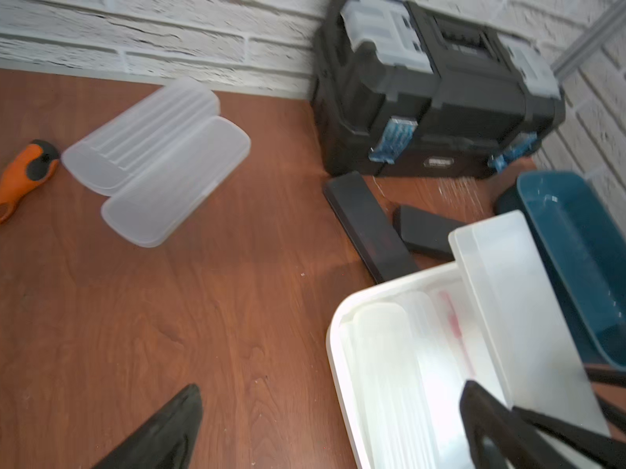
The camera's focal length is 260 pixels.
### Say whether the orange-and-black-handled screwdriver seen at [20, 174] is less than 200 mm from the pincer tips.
Nope.

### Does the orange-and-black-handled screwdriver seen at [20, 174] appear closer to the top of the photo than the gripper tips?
Yep.

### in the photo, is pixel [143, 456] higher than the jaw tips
Nope.

